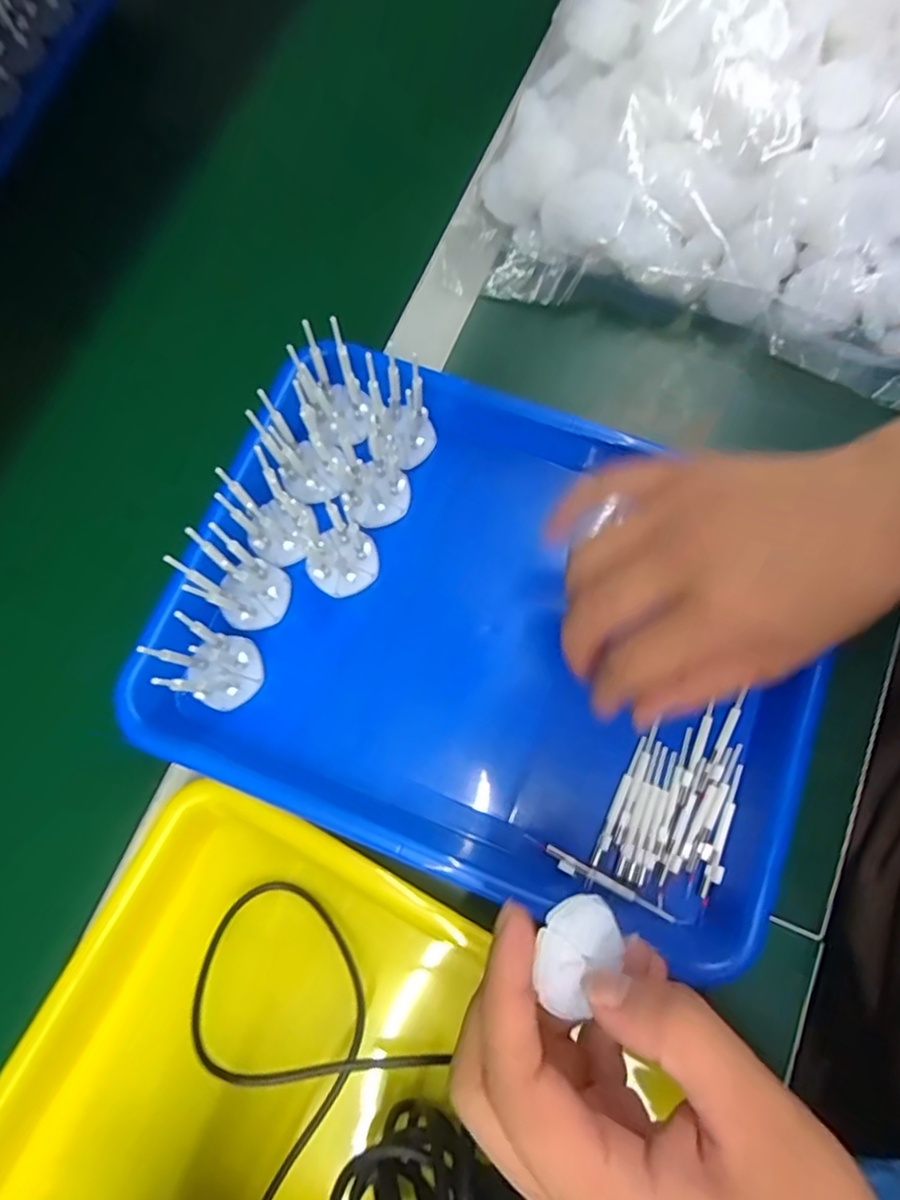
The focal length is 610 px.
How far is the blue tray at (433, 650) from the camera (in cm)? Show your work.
Edge pixels: (175, 570), (793, 828)
Actual span ≈ 36.4 cm
Span in pixels = √((793 − 175)² + (828 − 570)²) = 670 px
Depth = focal length × actual span ÷ span in pixels = 610 × 36.4 ÷ 670 = 33.1 cm
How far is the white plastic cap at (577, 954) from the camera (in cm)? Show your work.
Edge pixels: (579, 894), (578, 1023)
Actual span ≈ 4.4 cm
Span in pixels = √((579 − 578)² + (1023 − 894)²) = 129 px
Depth = focal length × actual span ÷ span in pixels = 610 × 4.4 ÷ 129 = 20.8 cm
